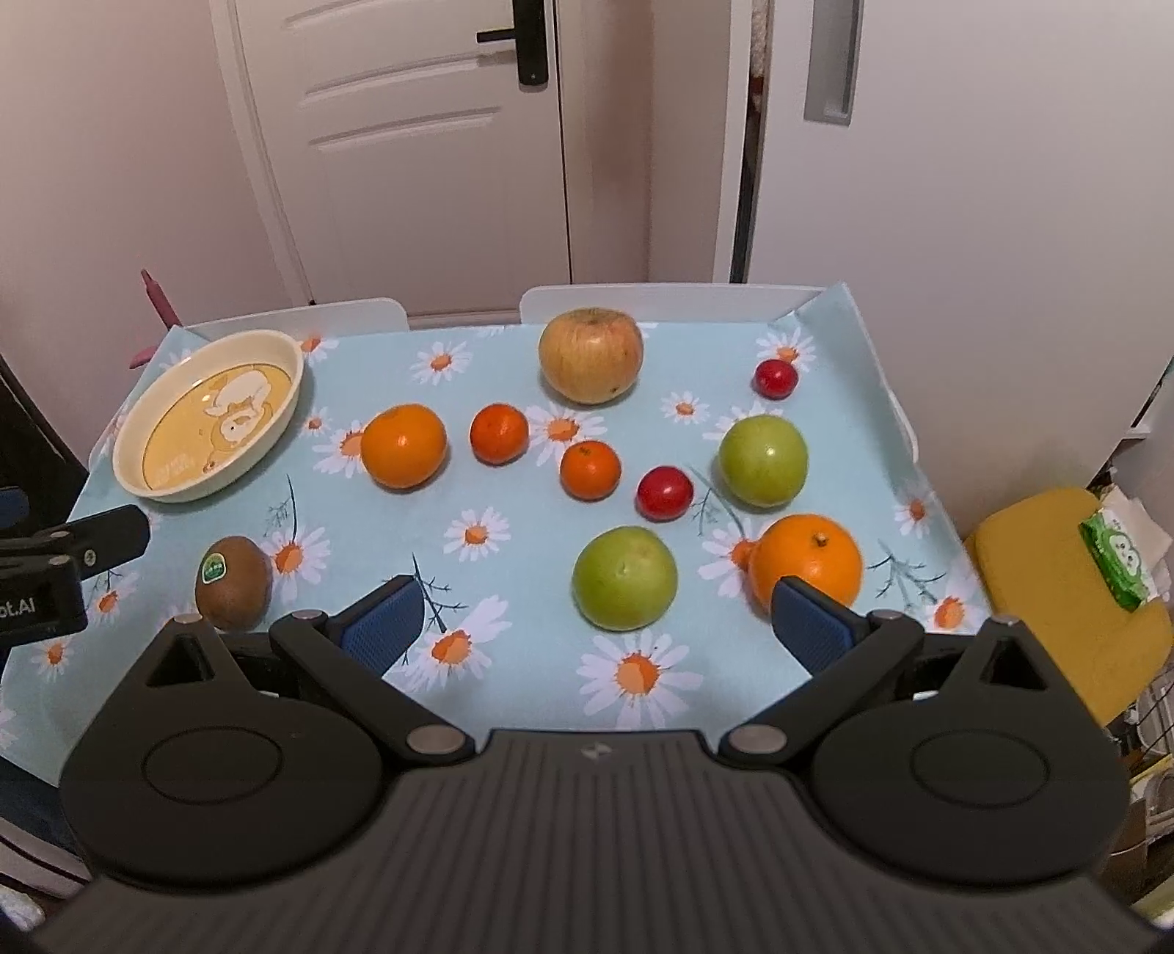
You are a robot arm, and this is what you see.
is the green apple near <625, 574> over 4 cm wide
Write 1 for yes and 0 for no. 1
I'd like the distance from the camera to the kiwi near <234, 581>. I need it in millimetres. 263 mm
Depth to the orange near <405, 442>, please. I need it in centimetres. 32.9 cm
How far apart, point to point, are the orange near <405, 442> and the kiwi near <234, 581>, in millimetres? 140 mm
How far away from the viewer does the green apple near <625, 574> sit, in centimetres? 25.7 cm
